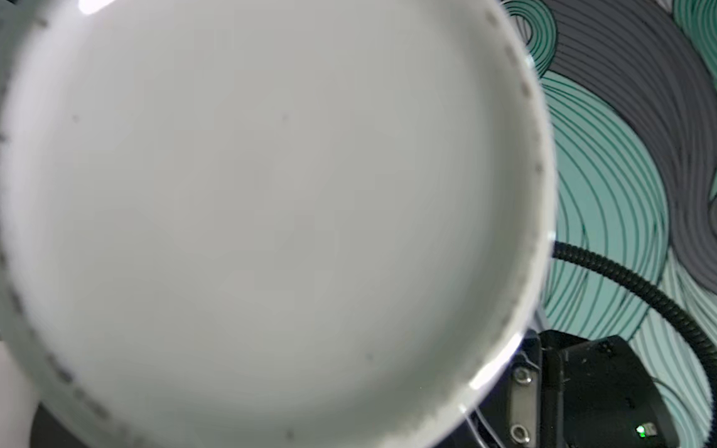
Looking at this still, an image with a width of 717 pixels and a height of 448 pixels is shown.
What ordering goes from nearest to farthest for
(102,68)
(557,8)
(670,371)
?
(102,68) → (670,371) → (557,8)

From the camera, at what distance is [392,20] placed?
0.176ft

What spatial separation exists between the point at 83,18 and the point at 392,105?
39 millimetres

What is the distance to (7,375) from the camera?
28.6 cm

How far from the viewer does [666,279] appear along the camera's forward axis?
69.9 cm

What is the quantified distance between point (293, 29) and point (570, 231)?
2.468 feet

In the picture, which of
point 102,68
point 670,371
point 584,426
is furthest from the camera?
point 670,371

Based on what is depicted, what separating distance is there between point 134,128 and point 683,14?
0.891 m

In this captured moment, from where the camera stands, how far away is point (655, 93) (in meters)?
0.716

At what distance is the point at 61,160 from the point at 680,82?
33.83 inches

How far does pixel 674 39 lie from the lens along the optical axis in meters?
0.715

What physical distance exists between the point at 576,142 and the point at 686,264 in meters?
0.210

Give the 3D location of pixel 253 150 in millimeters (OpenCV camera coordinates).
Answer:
(-13, -9, 51)

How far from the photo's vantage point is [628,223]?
0.713 metres

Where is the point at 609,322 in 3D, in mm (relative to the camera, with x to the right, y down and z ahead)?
(354, 128, 709)

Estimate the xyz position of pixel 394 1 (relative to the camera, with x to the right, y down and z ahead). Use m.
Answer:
(0.004, -0.027, 0.053)

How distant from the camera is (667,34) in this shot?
717mm

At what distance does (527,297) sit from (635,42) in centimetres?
82.6

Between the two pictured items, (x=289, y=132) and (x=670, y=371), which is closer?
(x=289, y=132)

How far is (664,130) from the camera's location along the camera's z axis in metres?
0.711

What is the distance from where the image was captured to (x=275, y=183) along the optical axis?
0.052 metres

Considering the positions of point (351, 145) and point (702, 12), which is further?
point (702, 12)

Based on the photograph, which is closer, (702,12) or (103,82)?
(103,82)
